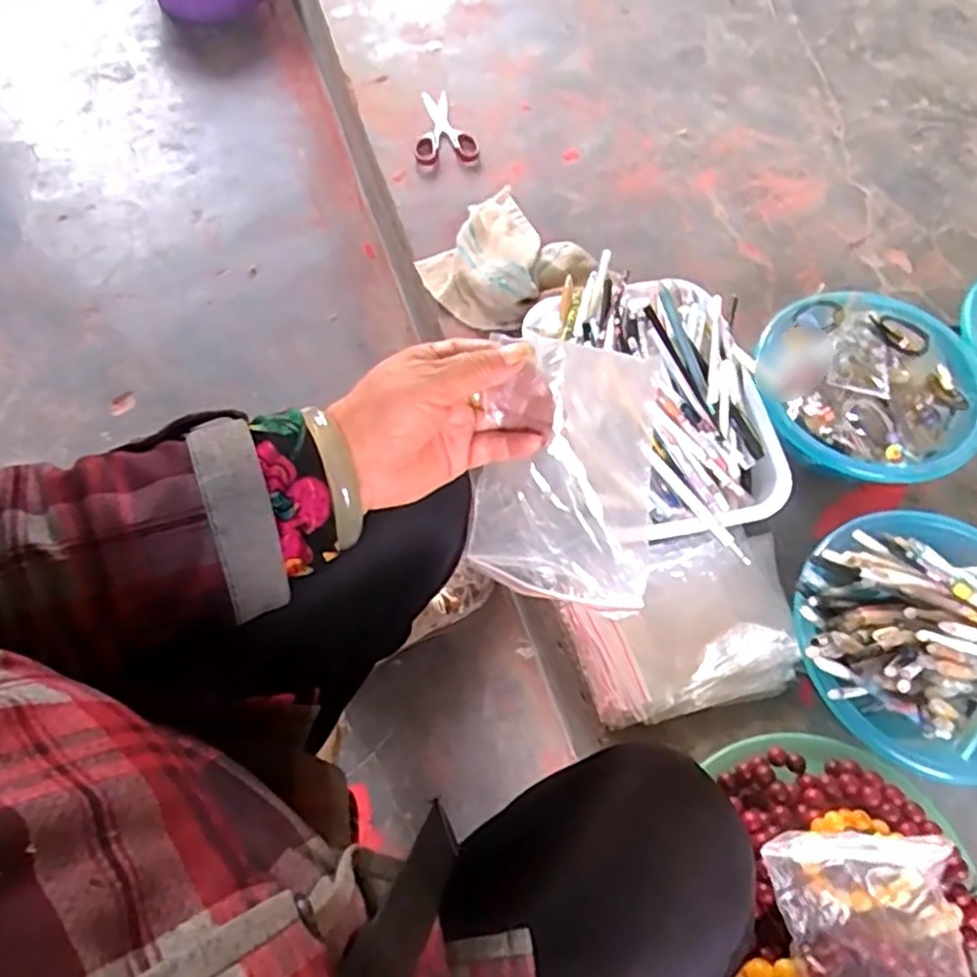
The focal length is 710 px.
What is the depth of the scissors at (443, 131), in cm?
98.1
